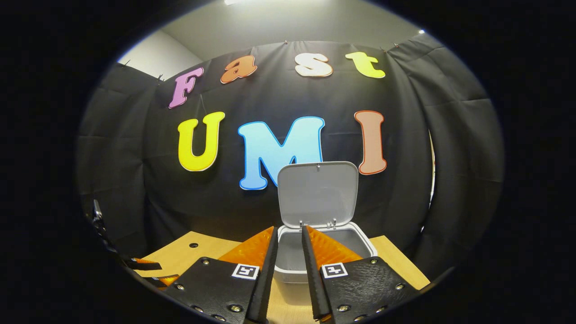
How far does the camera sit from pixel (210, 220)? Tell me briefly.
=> Approximately 60.9 centimetres.
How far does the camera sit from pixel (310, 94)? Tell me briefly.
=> Approximately 53.4 centimetres.
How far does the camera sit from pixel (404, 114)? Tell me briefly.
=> Approximately 48.3 centimetres.
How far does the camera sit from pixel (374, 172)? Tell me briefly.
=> Approximately 52.4 centimetres.
